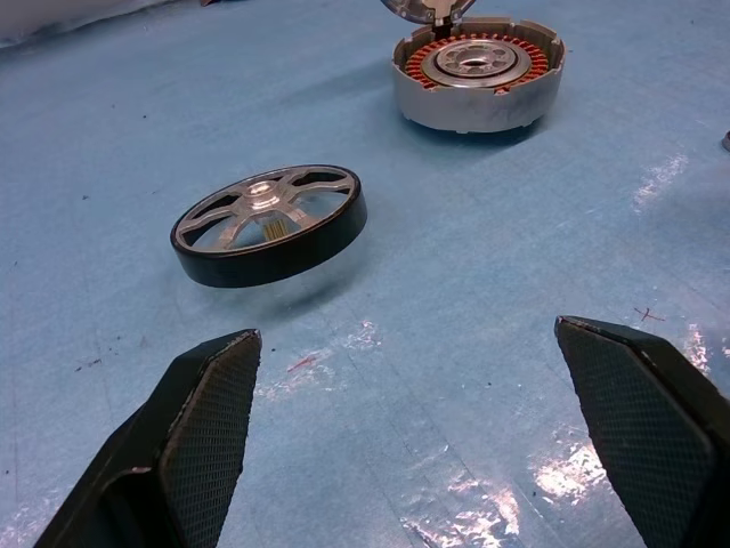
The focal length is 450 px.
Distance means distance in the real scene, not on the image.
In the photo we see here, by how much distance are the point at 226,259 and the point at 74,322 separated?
0.09 metres

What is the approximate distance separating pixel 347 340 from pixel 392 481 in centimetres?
5.8

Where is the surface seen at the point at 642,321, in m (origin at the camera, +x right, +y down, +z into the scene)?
(0.109, 0.018, 0.175)

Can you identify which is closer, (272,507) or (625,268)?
(272,507)

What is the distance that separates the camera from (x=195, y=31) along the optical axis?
39.7 centimetres

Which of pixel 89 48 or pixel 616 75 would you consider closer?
pixel 616 75

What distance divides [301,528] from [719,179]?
24.5 centimetres

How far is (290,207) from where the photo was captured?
191mm

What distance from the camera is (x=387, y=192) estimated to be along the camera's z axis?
0.24 m

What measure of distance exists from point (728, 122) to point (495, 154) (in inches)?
5.02

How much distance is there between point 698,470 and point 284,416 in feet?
0.43

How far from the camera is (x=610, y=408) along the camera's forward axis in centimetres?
8.5

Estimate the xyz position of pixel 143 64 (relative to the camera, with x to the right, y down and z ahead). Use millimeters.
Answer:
(-187, -178, 368)

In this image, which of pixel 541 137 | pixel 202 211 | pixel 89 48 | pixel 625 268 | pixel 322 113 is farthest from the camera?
pixel 89 48

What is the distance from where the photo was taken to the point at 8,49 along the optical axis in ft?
1.37

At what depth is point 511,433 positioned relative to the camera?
0.504 feet

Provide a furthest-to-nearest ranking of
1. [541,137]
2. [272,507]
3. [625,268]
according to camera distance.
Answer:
1. [541,137]
2. [625,268]
3. [272,507]

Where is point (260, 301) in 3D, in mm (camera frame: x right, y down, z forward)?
(-48, 11, 202)

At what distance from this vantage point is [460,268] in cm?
20.1

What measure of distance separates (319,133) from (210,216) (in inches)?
4.20

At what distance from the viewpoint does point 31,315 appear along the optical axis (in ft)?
0.70

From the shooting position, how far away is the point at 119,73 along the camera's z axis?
0.36m

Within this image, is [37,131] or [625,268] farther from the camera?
[37,131]
